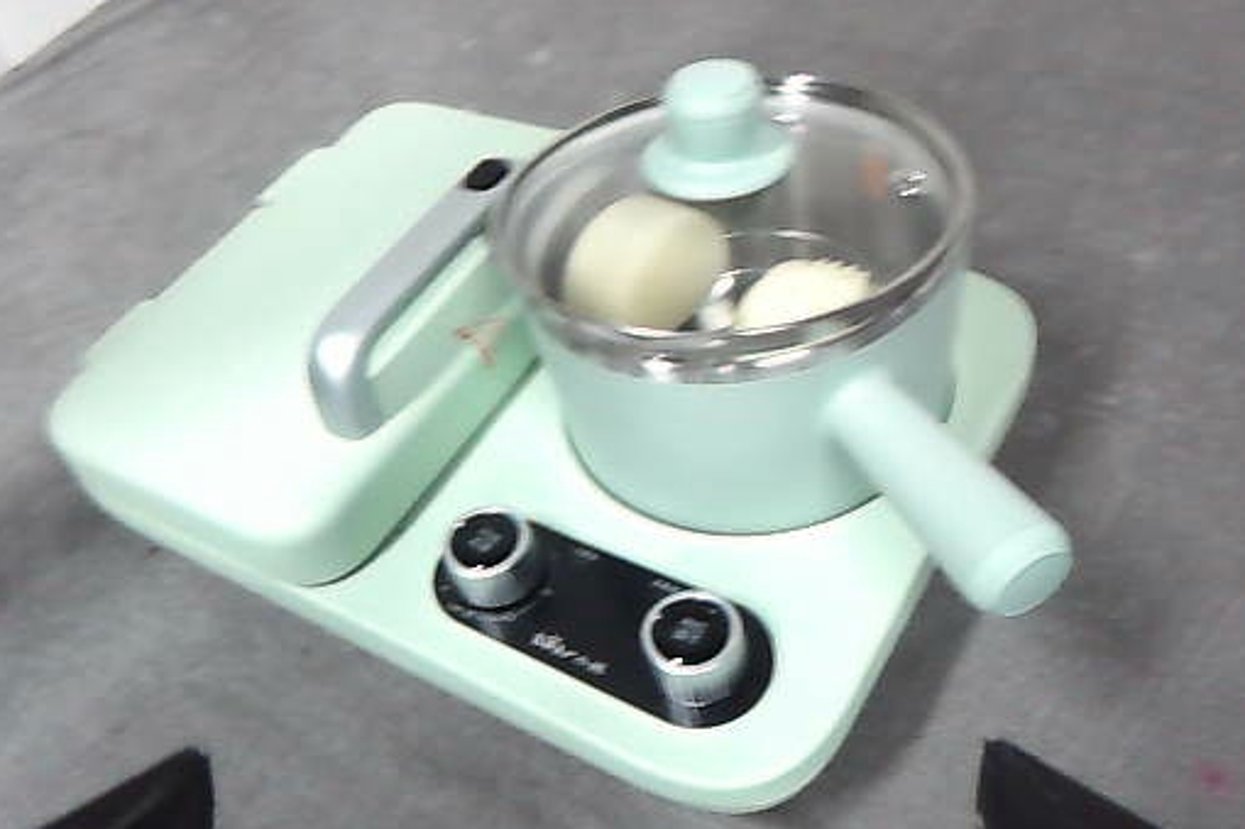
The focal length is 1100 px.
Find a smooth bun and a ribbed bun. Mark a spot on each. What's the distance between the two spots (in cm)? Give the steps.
Smooth bun: pixel (646, 260), depth: about 39.9 cm
Ribbed bun: pixel (801, 294), depth: about 37.6 cm
Gap across the image: about 5.4 cm
Depth gap = 39.9 - 37.6 = 2.3 cm
Distance = sqrt(gap across the image^2 + depth gap^2) = sqrt(5.4^2 + 2.3^2) = 5.9 cm
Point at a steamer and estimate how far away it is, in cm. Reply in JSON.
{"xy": [735, 402], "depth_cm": 34.3}
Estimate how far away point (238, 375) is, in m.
0.446
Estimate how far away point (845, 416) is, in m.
0.344
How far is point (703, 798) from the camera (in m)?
0.347
